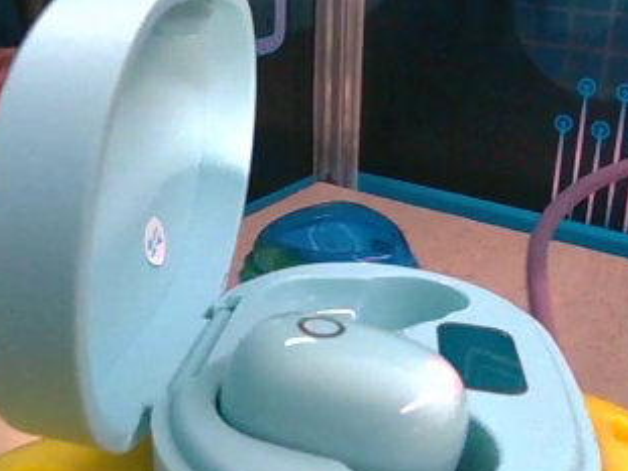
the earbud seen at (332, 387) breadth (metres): 0.012
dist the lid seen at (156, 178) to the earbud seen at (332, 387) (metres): 0.040
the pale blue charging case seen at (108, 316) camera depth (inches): 3.1
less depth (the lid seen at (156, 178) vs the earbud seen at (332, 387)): earbud
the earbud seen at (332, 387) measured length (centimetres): 2.2
